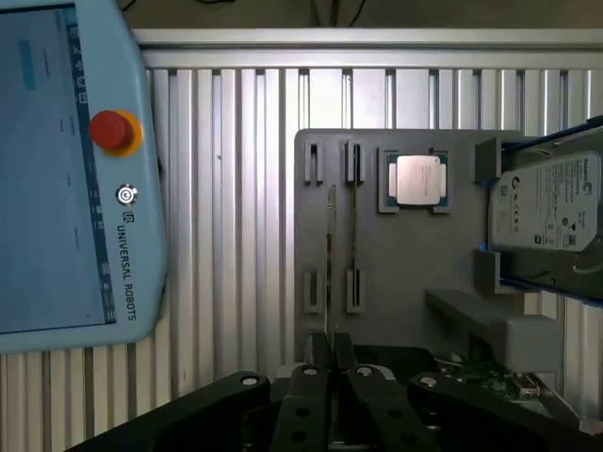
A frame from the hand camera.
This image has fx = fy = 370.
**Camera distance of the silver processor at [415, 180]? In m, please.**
0.316 metres.

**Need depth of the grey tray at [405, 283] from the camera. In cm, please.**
33.0 centimetres.

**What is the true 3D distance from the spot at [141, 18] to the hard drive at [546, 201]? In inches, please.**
54.2 inches.

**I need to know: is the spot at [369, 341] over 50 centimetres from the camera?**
No.

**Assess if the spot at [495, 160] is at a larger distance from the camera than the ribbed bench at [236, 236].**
No.

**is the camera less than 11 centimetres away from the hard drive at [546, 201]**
No.

